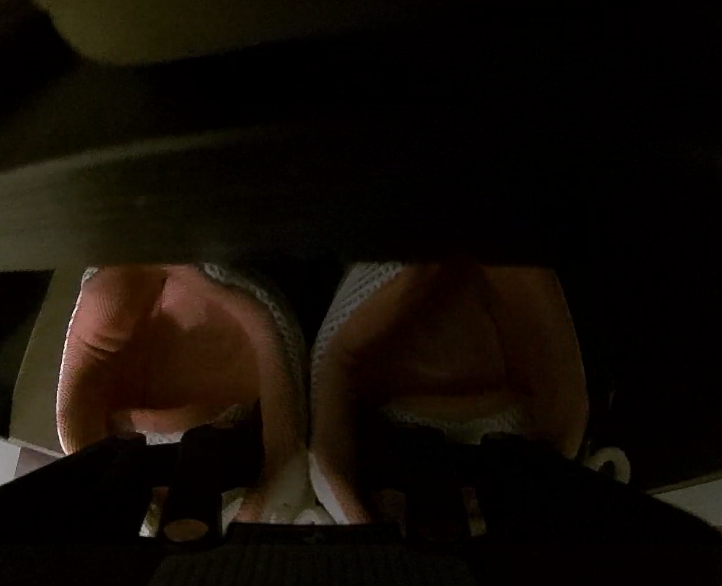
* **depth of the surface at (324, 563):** 4.9 cm
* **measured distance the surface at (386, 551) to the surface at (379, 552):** 0.1 cm
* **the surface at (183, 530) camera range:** 5.5 cm
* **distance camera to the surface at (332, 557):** 5.1 cm
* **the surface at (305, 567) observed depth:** 4.8 cm
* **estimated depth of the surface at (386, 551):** 5.2 cm
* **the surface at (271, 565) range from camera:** 4.8 cm
